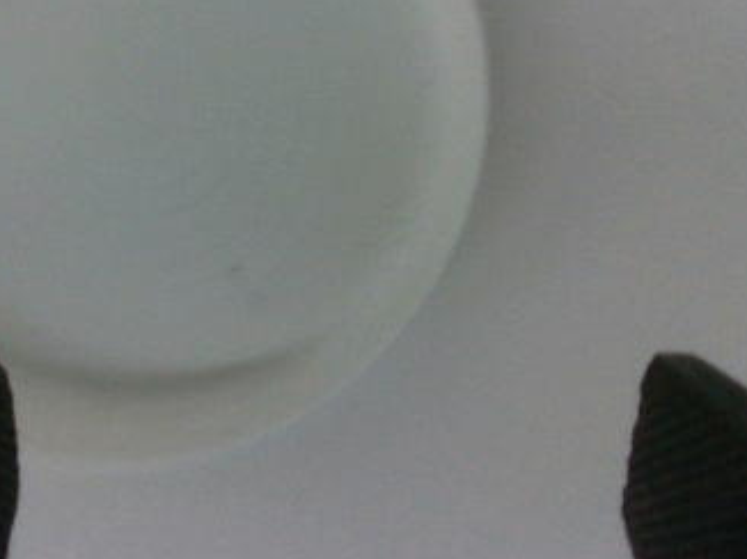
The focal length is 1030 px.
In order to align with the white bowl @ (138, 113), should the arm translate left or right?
left
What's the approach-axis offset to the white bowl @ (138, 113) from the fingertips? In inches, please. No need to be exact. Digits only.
7
